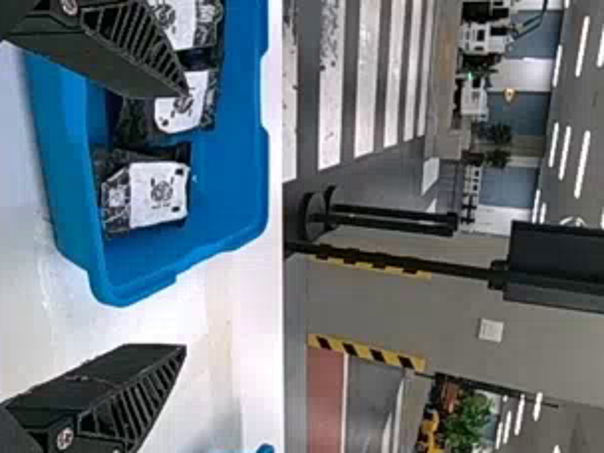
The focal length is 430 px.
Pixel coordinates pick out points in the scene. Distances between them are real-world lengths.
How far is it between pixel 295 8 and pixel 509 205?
1033.8 cm

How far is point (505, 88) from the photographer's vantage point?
33.598ft

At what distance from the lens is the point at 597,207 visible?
5815mm

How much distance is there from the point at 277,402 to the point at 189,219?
453 mm

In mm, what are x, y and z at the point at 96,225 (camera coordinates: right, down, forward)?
(-137, -1, 303)

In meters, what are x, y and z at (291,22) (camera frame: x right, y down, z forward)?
(-0.052, -1.050, 2.206)

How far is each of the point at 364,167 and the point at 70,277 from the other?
137.42 inches

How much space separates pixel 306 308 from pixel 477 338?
1.098m

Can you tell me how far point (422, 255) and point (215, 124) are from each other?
7.634 ft

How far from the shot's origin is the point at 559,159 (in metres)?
8.700

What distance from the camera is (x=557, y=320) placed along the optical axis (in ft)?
7.331

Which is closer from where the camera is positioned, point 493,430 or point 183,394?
point 183,394

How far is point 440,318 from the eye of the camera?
2.523 m

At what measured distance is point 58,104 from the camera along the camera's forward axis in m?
0.299

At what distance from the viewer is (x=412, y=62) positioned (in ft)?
16.075

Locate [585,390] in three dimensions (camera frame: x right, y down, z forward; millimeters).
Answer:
(1585, 922, 2258)

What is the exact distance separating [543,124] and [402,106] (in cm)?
728.3

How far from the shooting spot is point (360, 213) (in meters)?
2.925

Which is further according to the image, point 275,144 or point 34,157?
point 275,144

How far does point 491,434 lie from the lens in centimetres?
980.8

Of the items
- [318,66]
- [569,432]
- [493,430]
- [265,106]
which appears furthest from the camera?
[493,430]

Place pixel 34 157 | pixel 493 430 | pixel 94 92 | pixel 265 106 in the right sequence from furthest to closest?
pixel 493 430 > pixel 265 106 > pixel 94 92 > pixel 34 157

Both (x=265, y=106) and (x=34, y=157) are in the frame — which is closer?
(x=34, y=157)
